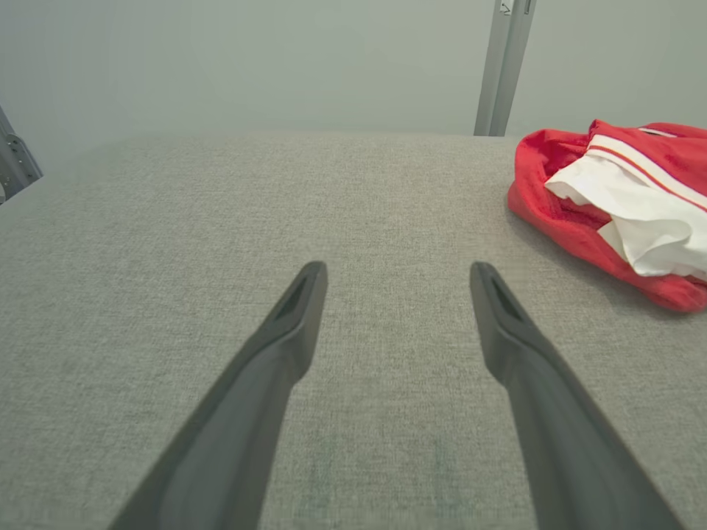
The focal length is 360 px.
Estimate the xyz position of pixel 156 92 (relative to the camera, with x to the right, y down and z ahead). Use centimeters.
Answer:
(-37.8, -33.4, 70.7)

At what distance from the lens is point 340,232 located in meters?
0.255

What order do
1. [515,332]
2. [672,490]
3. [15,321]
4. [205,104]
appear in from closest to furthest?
[515,332], [672,490], [15,321], [205,104]

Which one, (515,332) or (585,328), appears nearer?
(515,332)

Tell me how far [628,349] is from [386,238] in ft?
0.508

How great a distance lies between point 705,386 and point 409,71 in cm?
63.9

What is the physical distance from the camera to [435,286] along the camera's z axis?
213 millimetres

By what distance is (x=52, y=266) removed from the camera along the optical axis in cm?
24.7

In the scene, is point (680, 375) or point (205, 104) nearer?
point (680, 375)

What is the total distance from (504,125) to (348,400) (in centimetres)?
70.3

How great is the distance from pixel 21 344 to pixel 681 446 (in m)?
0.329

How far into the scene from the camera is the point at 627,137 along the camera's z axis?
0.224 metres

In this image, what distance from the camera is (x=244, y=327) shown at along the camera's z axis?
7.90 inches

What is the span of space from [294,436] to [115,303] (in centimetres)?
13.5

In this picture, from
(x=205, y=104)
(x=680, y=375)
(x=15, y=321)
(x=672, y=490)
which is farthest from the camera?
(x=205, y=104)

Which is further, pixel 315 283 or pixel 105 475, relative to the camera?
pixel 105 475

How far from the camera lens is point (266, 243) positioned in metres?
0.250

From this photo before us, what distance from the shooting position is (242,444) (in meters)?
0.064

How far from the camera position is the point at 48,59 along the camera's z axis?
0.681m

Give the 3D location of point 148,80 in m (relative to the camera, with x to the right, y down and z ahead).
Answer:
(-0.387, -0.351, 0.693)

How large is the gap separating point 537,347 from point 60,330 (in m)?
0.240

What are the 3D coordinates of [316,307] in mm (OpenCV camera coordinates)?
(-9, 10, 91)

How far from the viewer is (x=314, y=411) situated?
0.167 m
